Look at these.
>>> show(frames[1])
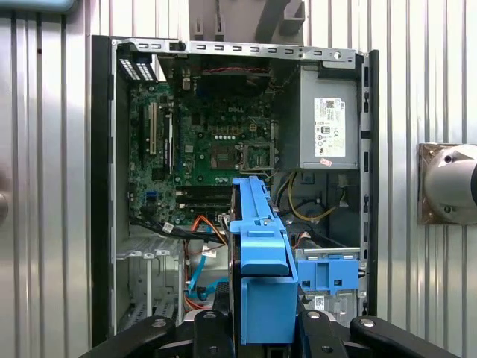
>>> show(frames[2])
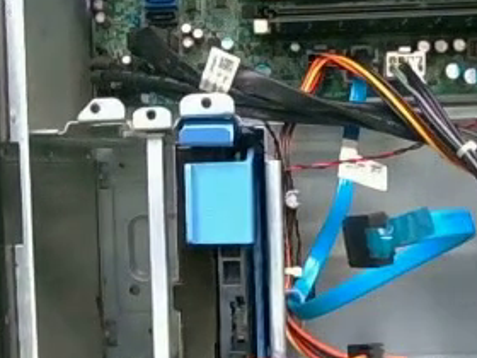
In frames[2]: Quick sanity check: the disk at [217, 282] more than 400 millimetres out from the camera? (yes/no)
No
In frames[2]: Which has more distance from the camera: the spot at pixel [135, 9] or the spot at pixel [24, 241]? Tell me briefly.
My answer is the spot at pixel [135, 9].
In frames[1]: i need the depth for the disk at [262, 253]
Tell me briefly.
Close to 106 millimetres.
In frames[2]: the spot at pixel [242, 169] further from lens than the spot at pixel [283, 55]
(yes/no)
No
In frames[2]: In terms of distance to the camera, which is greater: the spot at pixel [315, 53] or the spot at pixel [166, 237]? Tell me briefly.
the spot at pixel [315, 53]
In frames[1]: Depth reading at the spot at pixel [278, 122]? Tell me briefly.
Approximately 510 millimetres.
